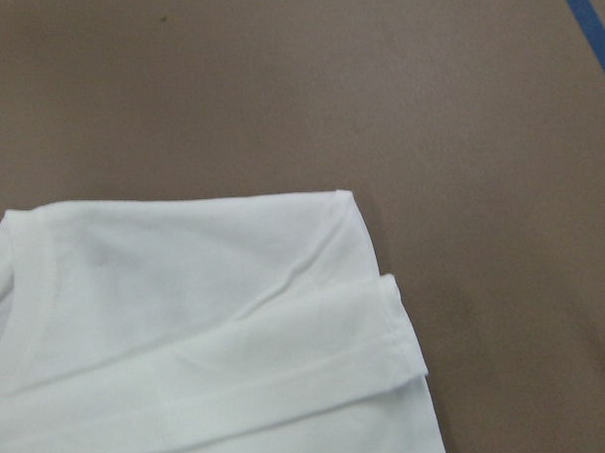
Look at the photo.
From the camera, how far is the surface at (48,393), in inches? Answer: 10.1 in
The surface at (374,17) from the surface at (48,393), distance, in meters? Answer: 0.281 m
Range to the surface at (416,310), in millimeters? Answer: 227 mm
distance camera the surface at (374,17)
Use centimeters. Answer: 26.3 cm
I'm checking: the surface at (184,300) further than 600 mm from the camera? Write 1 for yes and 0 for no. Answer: 0
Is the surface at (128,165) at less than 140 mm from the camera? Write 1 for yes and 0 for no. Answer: 0
